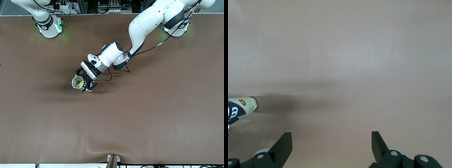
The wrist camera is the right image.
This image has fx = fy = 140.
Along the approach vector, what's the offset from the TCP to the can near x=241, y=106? Still 29.8 centimeters.
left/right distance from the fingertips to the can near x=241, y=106 I'd say 32.8 centimeters to the left.
